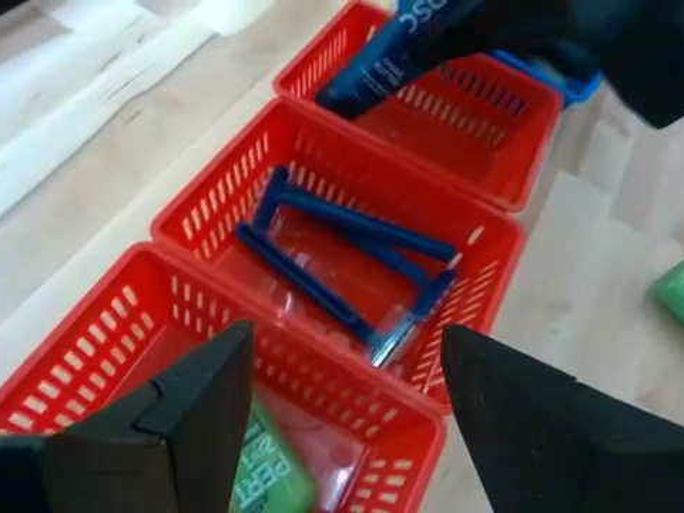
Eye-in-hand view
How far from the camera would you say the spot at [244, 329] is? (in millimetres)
99 millimetres
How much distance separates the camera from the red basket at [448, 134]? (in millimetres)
342 millimetres
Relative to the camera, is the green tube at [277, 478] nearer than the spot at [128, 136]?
Yes
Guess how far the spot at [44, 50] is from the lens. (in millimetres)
312 millimetres
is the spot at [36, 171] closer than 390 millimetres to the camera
Yes
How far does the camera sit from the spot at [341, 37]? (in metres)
0.310 metres
